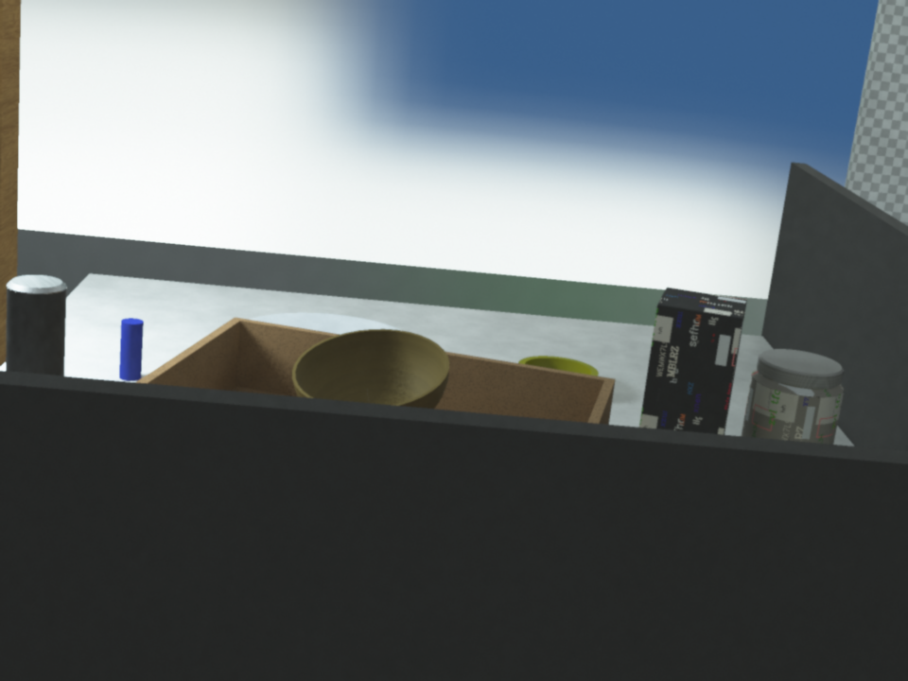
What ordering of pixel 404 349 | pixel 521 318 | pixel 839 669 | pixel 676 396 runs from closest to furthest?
pixel 839 669, pixel 676 396, pixel 404 349, pixel 521 318

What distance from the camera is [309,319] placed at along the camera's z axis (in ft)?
5.488

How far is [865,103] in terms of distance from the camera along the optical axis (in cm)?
354.3

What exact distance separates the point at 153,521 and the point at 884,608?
0.381m

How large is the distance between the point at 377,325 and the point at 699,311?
0.552m

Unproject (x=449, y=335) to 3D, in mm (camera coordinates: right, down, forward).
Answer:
(-5, -6, 1739)

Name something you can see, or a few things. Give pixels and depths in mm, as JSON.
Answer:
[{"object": "can", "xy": [36, 324], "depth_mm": 1273}]

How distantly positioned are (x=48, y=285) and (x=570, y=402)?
0.513m

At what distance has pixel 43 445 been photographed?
691 mm

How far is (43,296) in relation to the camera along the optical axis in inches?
49.92

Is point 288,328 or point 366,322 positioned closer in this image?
point 288,328

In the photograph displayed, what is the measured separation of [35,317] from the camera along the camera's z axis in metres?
1.271

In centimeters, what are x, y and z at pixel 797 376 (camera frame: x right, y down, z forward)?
(30.8, 3.3, 125.0)

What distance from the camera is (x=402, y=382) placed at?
1.350 m

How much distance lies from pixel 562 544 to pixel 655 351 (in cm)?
53.5

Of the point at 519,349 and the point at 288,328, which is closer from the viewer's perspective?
the point at 288,328

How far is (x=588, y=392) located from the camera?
4.528 feet

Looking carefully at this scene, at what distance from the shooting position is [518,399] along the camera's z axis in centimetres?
139.8
